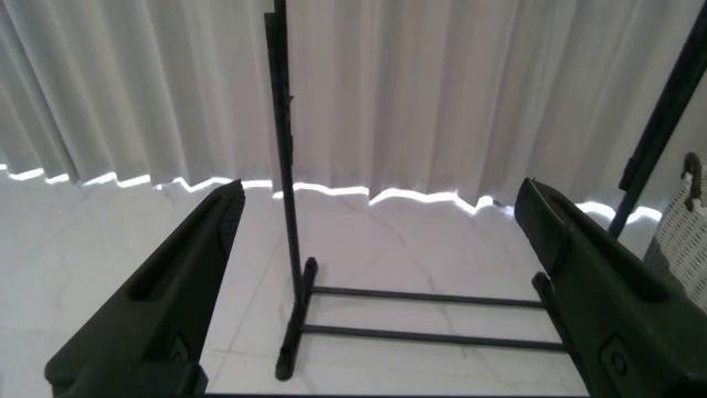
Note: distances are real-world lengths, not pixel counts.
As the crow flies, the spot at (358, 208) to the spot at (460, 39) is 696 millimeters.
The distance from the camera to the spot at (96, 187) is 1508 millimeters.
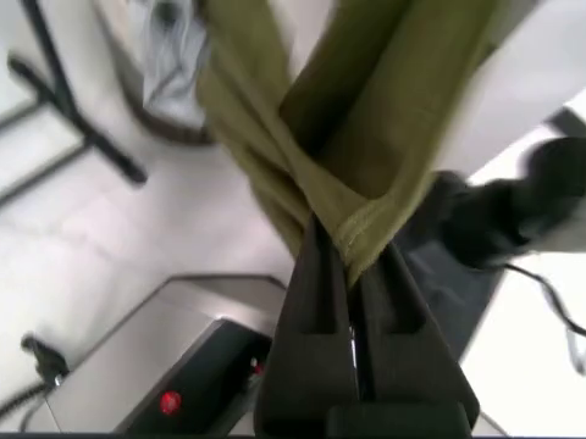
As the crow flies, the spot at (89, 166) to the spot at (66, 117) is 112 millimeters.
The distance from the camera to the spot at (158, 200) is 886 millimeters.
